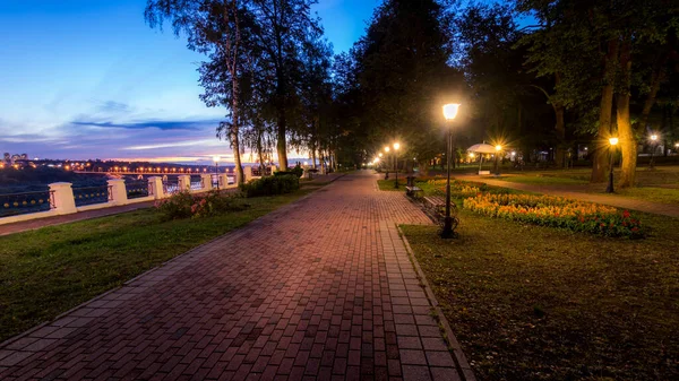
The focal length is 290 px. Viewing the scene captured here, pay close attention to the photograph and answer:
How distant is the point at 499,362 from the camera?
270 centimetres

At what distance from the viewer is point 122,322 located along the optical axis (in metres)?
3.60

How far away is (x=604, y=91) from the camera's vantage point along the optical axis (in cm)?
1717

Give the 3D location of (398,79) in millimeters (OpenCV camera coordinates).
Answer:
(5236, -9774, 25641)

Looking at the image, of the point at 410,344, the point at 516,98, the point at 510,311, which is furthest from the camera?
the point at 516,98

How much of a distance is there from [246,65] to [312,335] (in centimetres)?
2122

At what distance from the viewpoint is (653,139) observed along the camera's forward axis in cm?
3509

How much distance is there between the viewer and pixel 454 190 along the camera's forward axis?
599 inches

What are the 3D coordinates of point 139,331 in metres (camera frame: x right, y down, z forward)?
(-2.33, 1.65, 3.39)

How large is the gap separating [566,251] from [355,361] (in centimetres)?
548

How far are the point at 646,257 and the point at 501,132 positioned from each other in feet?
114

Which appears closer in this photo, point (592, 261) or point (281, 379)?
point (281, 379)

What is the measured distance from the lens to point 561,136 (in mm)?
32750

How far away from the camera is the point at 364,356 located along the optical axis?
9.32 ft

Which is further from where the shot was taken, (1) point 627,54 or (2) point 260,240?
(1) point 627,54

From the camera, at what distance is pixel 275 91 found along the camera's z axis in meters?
23.4

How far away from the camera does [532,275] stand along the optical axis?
15.7ft

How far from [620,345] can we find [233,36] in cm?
2277

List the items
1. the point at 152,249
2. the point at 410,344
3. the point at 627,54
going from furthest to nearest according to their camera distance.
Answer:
the point at 627,54 → the point at 152,249 → the point at 410,344

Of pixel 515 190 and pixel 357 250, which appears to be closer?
pixel 357 250

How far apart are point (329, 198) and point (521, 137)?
31942 mm

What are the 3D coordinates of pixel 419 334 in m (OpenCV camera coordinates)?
(0.88, 1.58, 3.19)

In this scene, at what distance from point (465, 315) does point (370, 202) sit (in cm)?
1025
